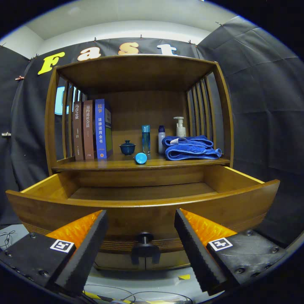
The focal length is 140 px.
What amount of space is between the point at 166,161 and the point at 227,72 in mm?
1064

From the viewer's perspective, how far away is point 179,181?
0.478 metres

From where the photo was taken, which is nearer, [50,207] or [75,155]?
[50,207]

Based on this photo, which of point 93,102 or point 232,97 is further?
point 232,97

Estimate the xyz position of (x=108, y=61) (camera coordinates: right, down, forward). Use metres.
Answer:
(-0.128, -0.330, 0.328)

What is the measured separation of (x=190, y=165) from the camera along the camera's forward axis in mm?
348

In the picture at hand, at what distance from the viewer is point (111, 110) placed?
0.638 metres

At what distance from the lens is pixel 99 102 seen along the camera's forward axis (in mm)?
482

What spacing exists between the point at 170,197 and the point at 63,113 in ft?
1.560

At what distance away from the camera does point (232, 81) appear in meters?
0.801

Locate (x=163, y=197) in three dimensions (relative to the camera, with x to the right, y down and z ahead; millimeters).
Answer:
(34, 150, 383)

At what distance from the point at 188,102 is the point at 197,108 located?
114 millimetres

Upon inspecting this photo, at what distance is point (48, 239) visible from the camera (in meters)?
0.053

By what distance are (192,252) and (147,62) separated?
51.3 cm

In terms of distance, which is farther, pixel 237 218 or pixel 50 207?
pixel 237 218

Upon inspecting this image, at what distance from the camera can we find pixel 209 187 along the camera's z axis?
1.415 feet

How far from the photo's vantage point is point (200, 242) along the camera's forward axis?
7.2cm
